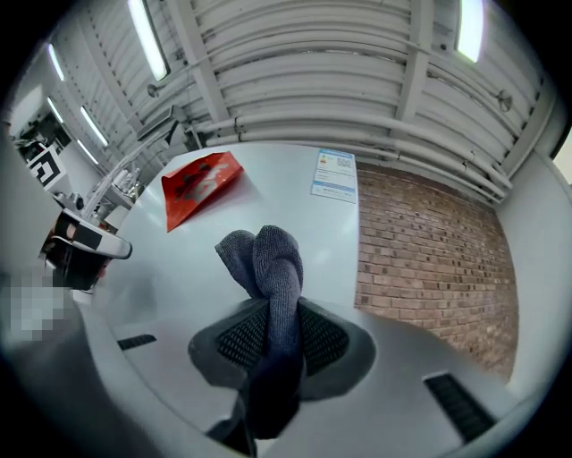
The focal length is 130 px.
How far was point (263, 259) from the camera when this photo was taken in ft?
0.335

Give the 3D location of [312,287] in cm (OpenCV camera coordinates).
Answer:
(2.7, 5.5, 12.6)

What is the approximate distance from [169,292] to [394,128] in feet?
4.815

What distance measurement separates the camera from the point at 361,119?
778mm

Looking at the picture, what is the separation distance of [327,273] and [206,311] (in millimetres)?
134

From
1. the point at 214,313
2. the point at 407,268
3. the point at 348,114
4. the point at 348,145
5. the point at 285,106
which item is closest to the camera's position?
the point at 214,313

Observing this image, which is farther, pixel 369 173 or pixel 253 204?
pixel 369 173

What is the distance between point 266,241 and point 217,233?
0.303ft

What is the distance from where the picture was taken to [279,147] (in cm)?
25.0

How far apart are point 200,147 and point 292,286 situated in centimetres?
194.5

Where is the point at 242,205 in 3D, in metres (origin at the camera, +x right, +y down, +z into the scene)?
(-0.059, -0.036, 0.182)

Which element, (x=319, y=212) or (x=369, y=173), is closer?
(x=319, y=212)

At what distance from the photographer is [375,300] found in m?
0.585

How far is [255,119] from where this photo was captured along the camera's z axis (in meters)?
0.987

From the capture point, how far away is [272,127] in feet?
3.860

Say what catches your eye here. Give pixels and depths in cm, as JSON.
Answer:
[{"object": "blue-grey cloth", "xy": [265, 256], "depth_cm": 10.3}]

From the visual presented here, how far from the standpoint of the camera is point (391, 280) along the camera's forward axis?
0.614 meters

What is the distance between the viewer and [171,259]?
5.97 inches
